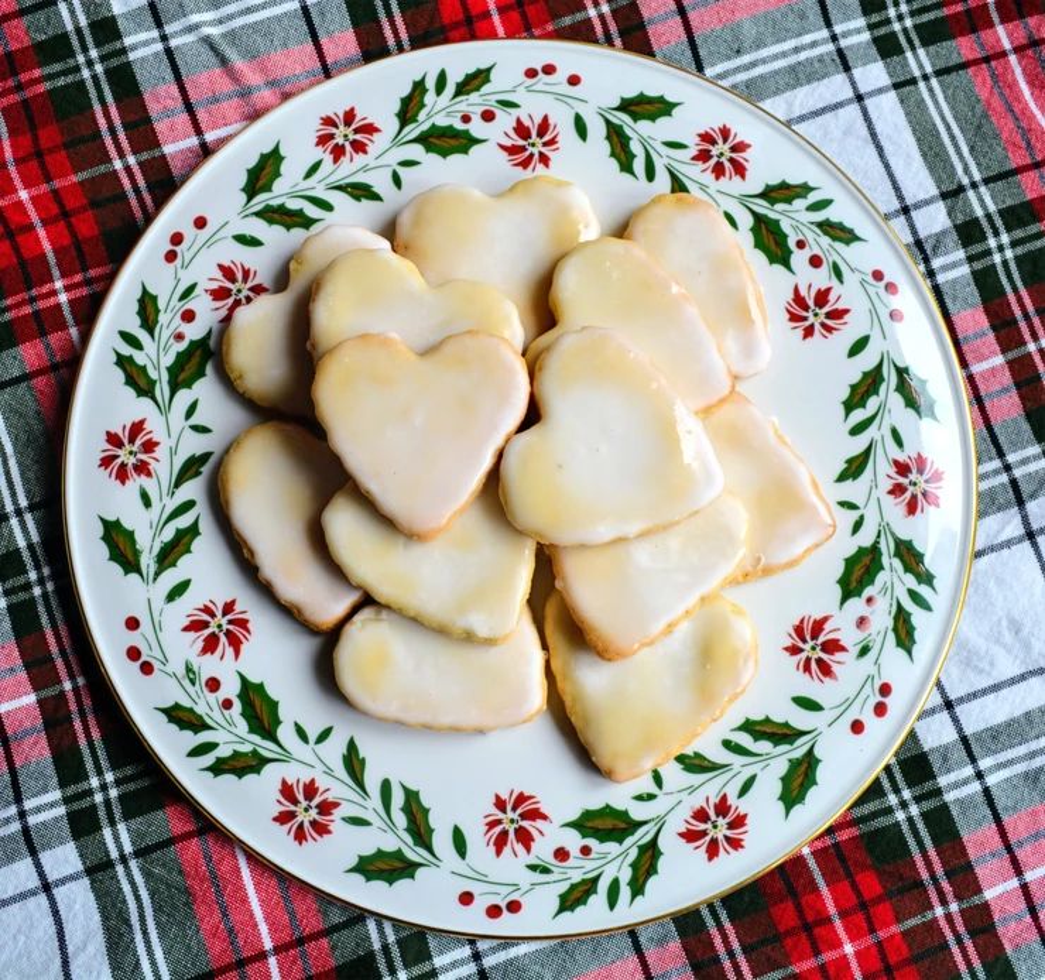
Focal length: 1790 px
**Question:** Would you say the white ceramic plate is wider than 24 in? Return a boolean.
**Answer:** false

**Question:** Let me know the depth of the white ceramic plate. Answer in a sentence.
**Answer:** The camera is 21.6 in from the white ceramic plate.

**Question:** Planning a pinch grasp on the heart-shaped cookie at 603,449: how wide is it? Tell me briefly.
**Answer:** Around 2.3 in, I'd say.

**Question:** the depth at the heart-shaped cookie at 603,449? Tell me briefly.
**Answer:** Maybe 20.2 in.

